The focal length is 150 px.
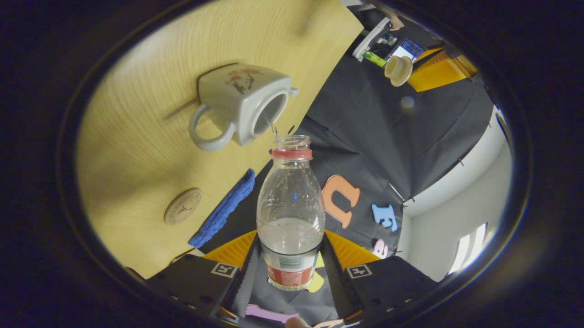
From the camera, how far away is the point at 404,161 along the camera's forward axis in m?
1.05

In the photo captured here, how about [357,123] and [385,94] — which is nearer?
[385,94]

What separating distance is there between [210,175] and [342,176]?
2.983 ft

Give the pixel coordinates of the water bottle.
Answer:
(290, 214)

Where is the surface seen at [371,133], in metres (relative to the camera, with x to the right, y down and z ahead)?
(0.621, -0.307, 1.003)

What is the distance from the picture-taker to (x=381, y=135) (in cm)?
97.2

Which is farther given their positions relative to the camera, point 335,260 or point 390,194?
point 390,194

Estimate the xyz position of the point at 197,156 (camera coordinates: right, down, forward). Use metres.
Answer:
(-0.163, -0.023, 0.212)

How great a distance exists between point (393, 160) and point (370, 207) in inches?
21.26

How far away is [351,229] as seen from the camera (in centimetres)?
83.8

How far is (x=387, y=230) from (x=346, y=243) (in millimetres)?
1352

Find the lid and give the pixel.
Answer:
[398, 69]

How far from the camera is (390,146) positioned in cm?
100.8

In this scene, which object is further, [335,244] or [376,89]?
[376,89]

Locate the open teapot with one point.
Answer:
(242, 107)

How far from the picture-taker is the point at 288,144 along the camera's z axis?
0.350ft

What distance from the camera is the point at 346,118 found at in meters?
1.00

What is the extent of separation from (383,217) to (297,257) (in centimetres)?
133.5

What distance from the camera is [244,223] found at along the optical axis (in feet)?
1.94

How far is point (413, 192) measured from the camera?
51.75 inches
